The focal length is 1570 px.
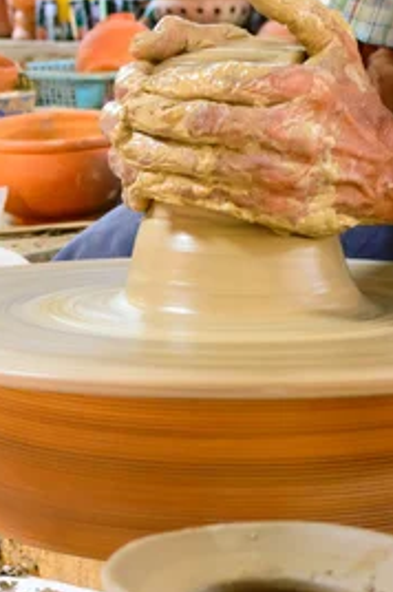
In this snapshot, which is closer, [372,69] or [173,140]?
[173,140]

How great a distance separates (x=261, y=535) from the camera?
3.96ft

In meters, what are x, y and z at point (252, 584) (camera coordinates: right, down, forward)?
(0.04, 0.21, 1.16)

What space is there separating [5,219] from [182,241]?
217 centimetres

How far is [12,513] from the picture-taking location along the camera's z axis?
1832mm

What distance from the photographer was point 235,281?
5.90 feet

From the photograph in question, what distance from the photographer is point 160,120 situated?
1750mm

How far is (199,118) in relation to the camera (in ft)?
5.66

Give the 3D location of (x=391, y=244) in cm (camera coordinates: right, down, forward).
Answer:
(33, -9, 262)

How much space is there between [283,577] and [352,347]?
22.3 inches

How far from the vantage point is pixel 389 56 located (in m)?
2.66

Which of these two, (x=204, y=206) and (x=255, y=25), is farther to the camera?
(x=255, y=25)

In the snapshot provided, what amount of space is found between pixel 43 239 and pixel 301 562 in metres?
2.58

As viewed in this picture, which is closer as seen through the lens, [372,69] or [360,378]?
[360,378]

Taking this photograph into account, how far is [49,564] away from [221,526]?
94 cm

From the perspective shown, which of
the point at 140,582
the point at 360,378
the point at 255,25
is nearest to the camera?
the point at 140,582

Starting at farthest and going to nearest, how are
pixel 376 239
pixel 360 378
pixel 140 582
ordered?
pixel 376 239, pixel 360 378, pixel 140 582

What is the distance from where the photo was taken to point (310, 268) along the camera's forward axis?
71.6 inches

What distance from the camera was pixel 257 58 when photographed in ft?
5.91

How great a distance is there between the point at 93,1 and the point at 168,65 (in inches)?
210

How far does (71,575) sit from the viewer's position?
2100 mm

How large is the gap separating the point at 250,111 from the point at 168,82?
0.11 m

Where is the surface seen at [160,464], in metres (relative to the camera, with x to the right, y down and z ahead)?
(-0.04, 0.18, 1.70)
